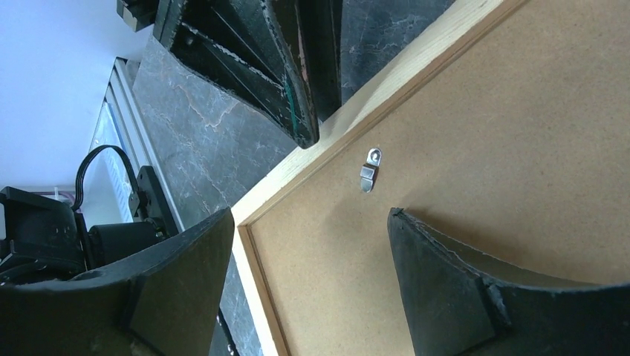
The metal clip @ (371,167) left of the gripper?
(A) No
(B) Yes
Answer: A
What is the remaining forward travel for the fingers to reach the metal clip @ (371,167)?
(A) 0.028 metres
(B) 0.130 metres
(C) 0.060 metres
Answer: A
